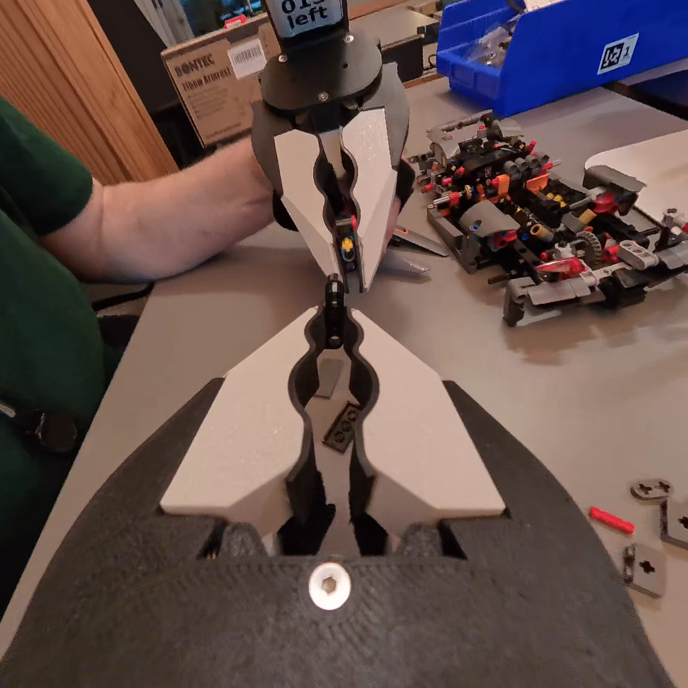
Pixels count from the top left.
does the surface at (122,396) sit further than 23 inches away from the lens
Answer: no
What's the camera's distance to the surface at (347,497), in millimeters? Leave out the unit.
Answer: 190
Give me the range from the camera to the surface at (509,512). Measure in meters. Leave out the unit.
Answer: 0.064
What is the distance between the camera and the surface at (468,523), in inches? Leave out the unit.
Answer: 2.4
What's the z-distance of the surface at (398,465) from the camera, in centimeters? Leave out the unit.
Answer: 7.2
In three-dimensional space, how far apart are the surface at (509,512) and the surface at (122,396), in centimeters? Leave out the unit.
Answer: 30.5
